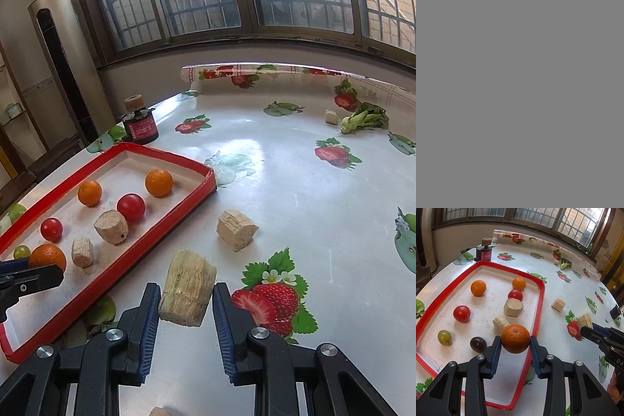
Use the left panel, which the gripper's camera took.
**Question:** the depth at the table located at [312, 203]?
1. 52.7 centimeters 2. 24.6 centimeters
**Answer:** 2.

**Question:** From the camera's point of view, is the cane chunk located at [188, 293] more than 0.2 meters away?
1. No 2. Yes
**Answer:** 1.

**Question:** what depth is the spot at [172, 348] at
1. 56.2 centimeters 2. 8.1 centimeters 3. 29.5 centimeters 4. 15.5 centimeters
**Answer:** 4.

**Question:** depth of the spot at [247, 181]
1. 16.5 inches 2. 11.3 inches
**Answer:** 2.

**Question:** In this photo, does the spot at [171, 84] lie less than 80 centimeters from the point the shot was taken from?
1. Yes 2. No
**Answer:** 2.

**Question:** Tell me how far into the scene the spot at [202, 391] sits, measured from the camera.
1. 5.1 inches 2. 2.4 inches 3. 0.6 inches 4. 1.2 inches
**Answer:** 1.

